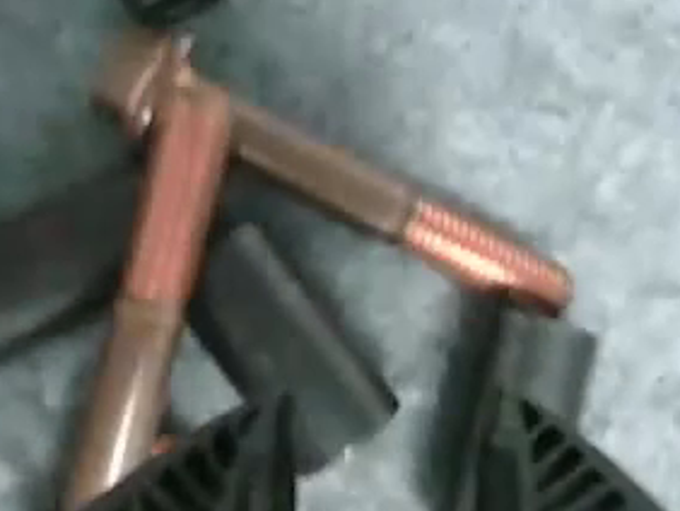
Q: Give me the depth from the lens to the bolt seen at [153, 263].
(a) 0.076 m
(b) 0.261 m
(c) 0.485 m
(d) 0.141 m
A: d
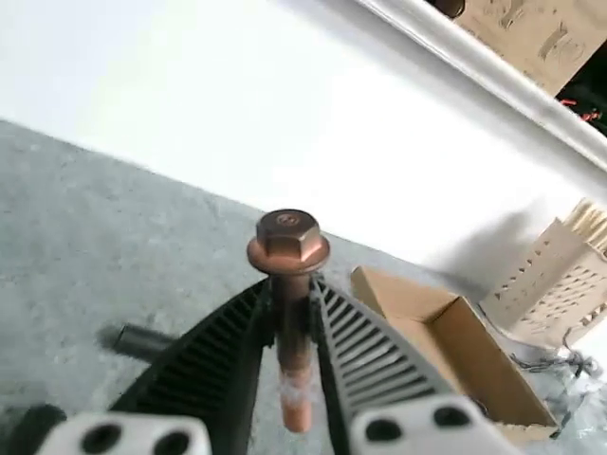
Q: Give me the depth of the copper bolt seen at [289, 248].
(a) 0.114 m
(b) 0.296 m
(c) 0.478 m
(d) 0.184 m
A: a
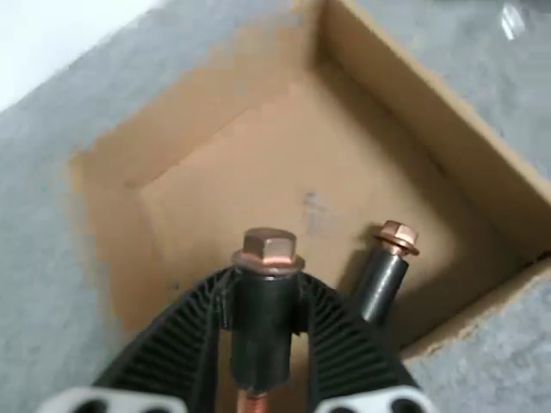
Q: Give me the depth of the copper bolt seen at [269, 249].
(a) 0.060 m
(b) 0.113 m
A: b
